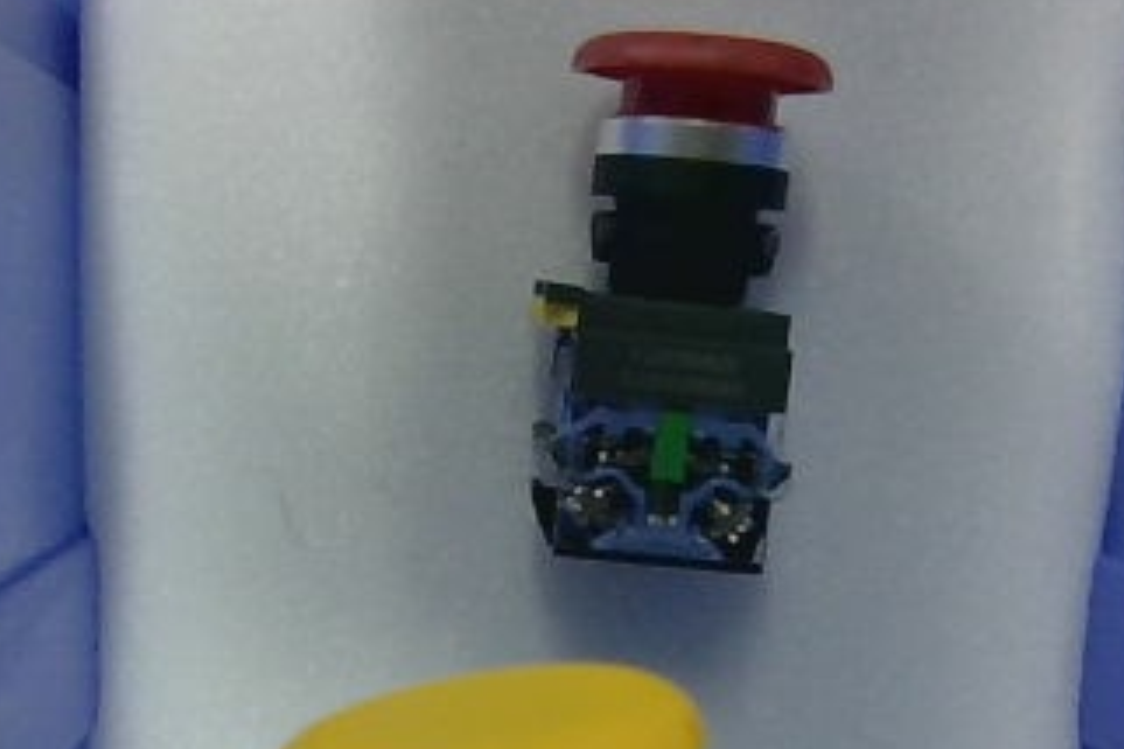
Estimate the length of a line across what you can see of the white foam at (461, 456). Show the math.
True size ≈ 16.7 cm
Opposite edges: (92, 456), (1104, 456)
Size in the image = 1104 - 92 = 1012 px
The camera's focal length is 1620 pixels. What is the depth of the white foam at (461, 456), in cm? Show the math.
Depth = focal length * true size / size in the image = 1620 * 16.7 / 1012 = 26.7 cm
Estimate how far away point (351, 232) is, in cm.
26.3
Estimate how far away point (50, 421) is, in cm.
24.5
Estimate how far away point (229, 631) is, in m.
0.271
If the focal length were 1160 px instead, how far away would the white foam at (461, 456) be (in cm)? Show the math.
Depth = focal length * true size / size in the image = 1160 * 16.7 / 1012 = 19.1 cm
